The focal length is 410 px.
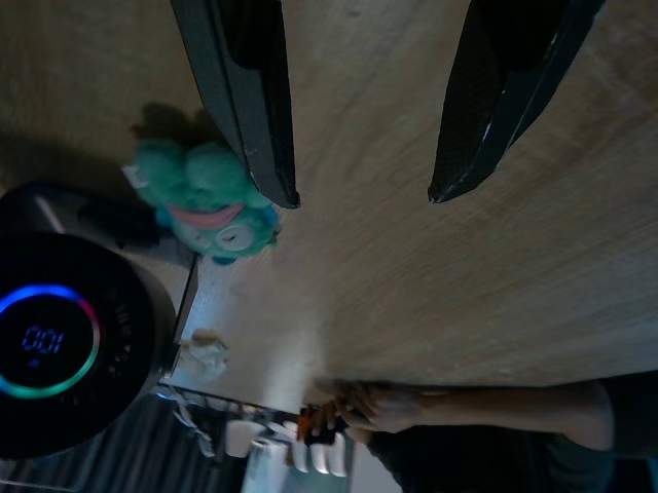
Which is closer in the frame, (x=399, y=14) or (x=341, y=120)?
(x=399, y=14)

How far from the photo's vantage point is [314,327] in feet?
1.622

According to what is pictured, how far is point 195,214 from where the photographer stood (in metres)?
0.241

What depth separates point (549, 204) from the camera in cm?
24.6

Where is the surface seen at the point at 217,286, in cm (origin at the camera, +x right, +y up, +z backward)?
(-11.3, -3.6, -42.2)

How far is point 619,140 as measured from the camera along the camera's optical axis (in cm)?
19.5

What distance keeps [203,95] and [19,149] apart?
26.8 centimetres

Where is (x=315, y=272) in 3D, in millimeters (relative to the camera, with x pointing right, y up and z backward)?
(-11, -19, -366)

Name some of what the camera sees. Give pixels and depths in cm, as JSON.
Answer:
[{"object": "teal plush", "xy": [211, 210], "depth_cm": 23.9}]

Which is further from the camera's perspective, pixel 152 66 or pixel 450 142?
pixel 152 66

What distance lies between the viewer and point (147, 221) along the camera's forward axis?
310 mm

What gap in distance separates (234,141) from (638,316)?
403mm

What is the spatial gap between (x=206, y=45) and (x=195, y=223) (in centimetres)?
19.3

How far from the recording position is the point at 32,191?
11.44 inches

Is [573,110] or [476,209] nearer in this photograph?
[573,110]

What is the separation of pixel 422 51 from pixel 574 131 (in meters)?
0.087

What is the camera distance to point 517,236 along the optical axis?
0.279m

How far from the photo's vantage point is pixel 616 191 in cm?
22.7
